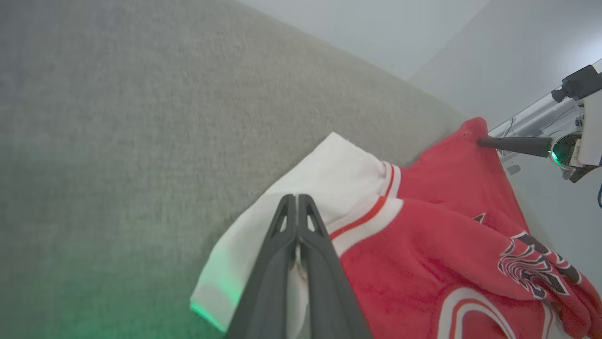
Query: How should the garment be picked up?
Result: Pinch a fold or edge of the fabric gently and lift it slowly so it doesn't snag or slip.
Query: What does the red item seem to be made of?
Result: Soft, flexible fabric
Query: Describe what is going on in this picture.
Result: A red and white garment with a dark printed design lies on a plain grey-green surface. Dark gripper fingers point toward its white part from the bottom of the view, while another robot arm at the right reaches the red cloth. A green glow shows near the lower left and on the other arm.
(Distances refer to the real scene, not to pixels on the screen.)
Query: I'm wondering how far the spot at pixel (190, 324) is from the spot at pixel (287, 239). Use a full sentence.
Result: In the real scene, the spot at pixel (287, 239) and the spot at pixel (190, 324) are separated by 5 cm, point to point.
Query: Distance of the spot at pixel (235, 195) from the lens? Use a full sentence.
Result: Relative to the camera, the spot at pixel (235, 195) sits at a depth of 12 cm.
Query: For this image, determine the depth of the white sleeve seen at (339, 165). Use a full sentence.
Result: From the viewpoint of this photo, the white sleeve seen at (339, 165) is 16 cm away.
